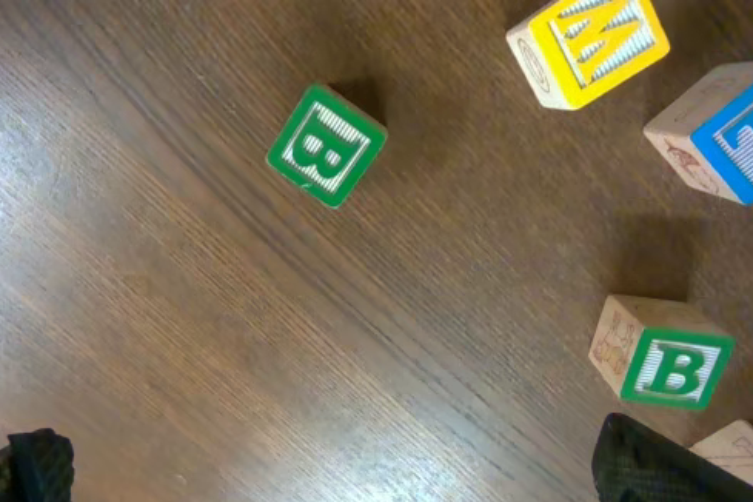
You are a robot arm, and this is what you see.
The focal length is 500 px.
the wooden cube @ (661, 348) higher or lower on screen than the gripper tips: higher
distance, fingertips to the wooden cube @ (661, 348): 0.14 meters
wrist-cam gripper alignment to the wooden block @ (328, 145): 0.00 meters to the right; 0.04 meters up
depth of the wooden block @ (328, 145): 0.16 meters
